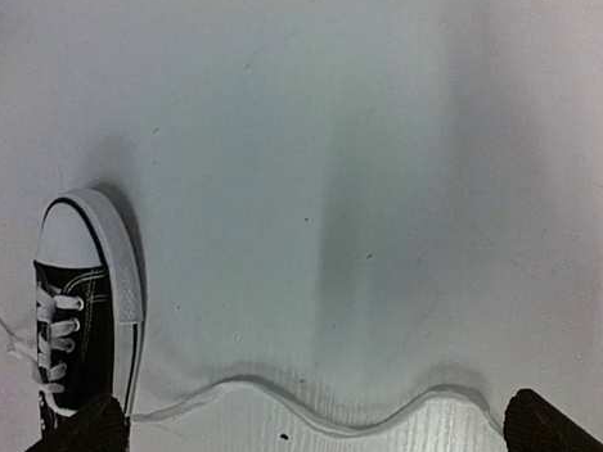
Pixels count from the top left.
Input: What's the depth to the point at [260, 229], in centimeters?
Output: 25.8 cm
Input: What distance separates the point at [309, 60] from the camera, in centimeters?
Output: 26.3 cm
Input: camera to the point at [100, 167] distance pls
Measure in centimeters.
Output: 31.6 cm
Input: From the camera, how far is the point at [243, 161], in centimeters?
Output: 26.9 cm
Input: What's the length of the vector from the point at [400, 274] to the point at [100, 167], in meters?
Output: 0.235 m
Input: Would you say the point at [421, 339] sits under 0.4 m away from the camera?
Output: yes
